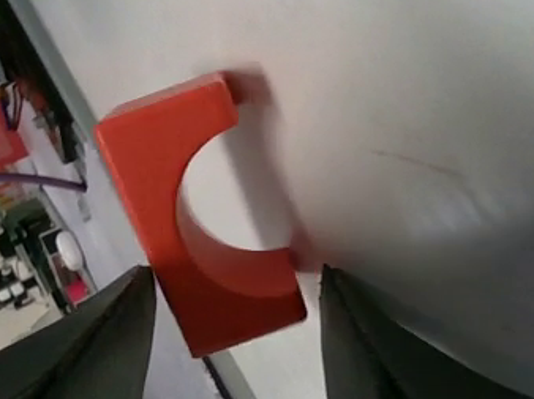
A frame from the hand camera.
1. L/R offset to the red-orange arch block from the tips?
0.2 cm left, roughly.
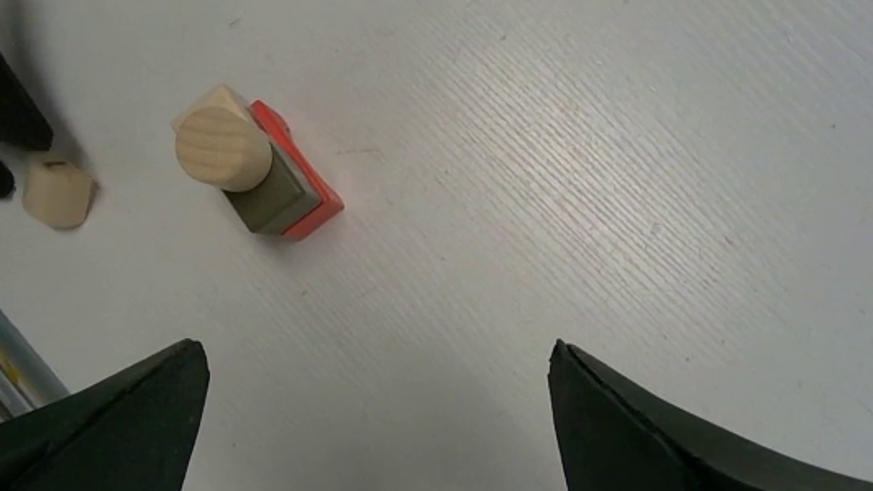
2. L/R offset to the pale beige wooden cube at (59, 189) from the tips?
17.6 cm left, roughly.
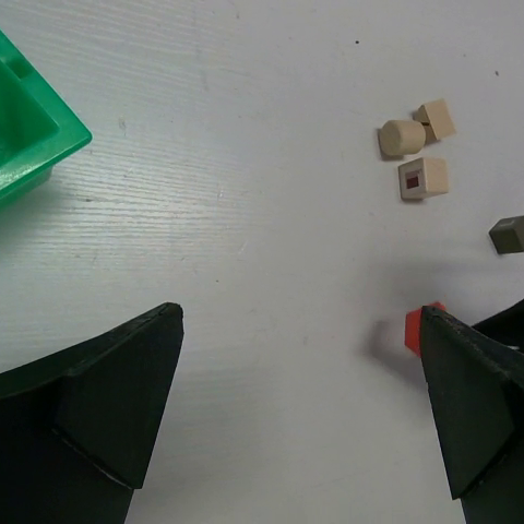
3. L/R offset to the grey-brown block at (512, 235) from the tips?
20.5 cm right, roughly.
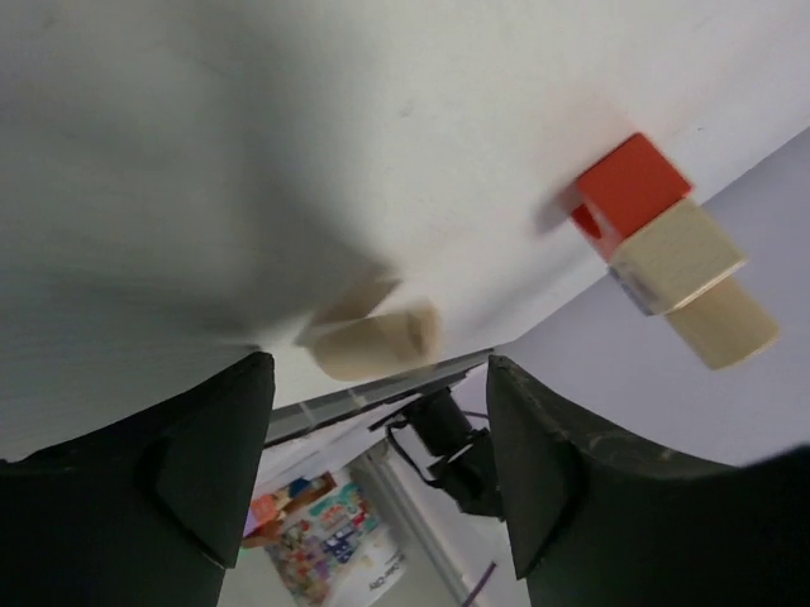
4. L/R offset to the pale beige wooden cube at (724, 325) from the tips?
12.8 cm right, roughly.
